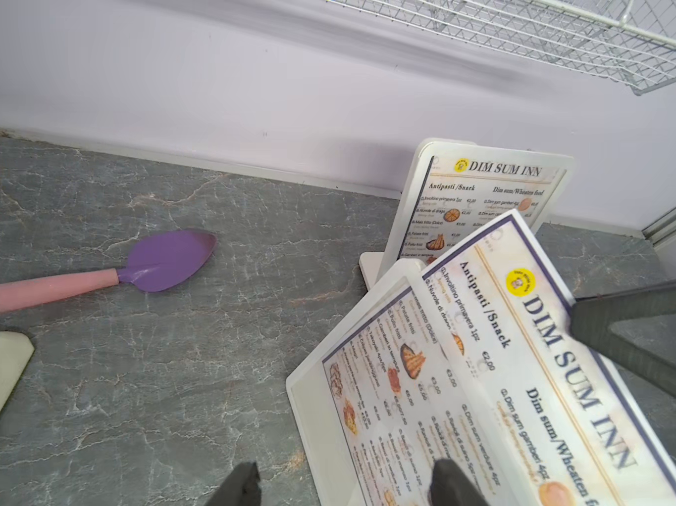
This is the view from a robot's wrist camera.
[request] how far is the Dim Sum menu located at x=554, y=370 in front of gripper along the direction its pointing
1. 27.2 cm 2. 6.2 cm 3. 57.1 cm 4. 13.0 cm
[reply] 2. 6.2 cm
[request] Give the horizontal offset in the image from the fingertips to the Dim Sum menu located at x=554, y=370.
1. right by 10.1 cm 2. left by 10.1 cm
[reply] 1. right by 10.1 cm
